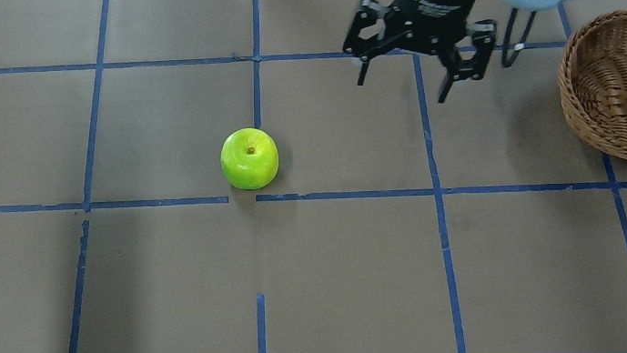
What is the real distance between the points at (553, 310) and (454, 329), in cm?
12.8
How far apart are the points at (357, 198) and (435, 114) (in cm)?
18.4
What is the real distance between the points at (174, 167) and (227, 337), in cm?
25.8
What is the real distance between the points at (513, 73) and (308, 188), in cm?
36.0
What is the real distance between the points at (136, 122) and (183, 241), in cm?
20.5
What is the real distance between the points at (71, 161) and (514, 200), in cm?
62.5
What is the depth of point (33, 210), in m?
0.90
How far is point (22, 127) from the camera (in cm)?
95.4
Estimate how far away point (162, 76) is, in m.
0.98
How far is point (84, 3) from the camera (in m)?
1.05
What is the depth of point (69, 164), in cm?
92.2
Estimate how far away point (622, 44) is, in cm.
91.4
